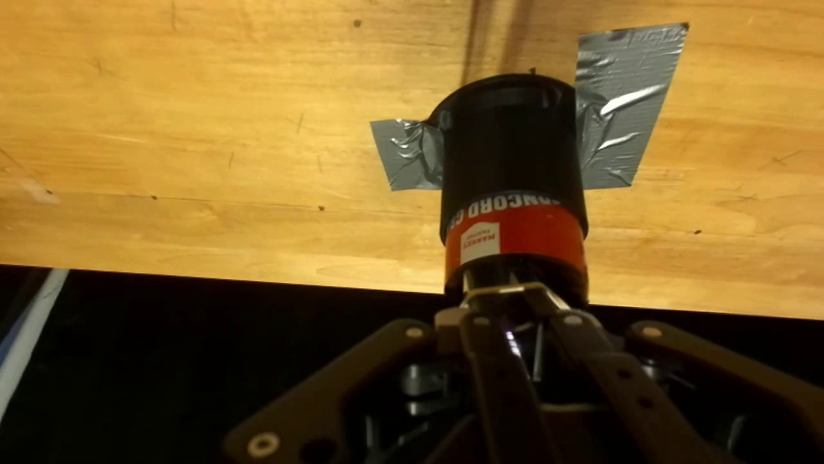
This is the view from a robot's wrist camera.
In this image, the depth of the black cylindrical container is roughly 22.6 cm.
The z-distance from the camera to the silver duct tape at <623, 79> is 24.9 cm.
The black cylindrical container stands 11.0 cm high.
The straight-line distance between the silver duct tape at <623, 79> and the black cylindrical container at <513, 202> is 9.4 cm.
